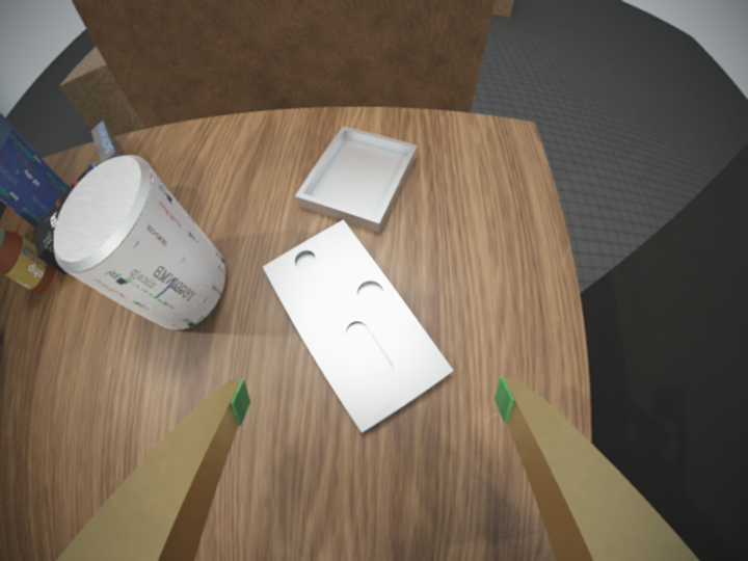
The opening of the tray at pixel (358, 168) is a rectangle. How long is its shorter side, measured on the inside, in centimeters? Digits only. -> 5.9
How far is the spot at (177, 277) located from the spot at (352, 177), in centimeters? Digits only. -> 15.4
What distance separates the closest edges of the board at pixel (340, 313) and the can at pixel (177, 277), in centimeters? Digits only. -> 3.1
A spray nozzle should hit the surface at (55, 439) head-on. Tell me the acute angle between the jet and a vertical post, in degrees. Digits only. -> 0
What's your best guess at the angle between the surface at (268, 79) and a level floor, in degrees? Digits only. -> 90
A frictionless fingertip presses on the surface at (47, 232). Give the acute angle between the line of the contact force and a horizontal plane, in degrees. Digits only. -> 90
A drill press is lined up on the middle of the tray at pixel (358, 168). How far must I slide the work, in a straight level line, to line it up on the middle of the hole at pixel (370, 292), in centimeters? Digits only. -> 10.2
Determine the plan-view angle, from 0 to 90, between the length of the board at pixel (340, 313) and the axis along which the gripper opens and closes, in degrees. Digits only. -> 57
